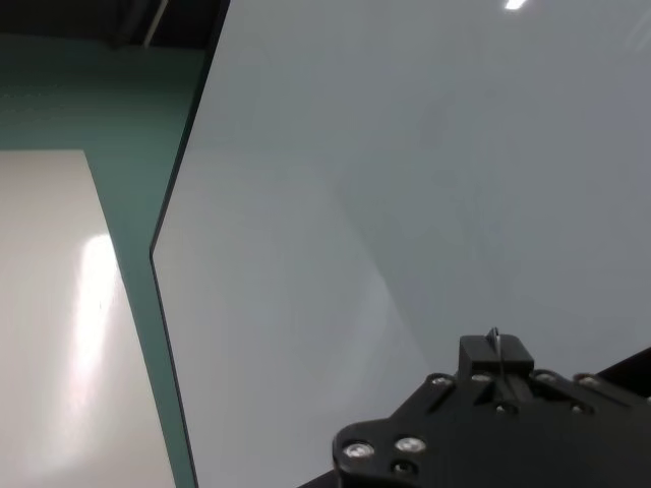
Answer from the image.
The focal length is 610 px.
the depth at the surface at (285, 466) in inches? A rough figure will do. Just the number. 21
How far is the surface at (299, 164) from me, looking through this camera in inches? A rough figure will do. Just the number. 19
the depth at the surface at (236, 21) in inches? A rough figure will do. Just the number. 22
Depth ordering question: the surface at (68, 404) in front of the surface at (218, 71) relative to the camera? no
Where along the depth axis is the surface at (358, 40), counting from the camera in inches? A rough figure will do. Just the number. 16
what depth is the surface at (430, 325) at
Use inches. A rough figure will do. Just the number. 14
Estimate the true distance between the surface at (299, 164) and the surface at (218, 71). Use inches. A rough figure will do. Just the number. 8
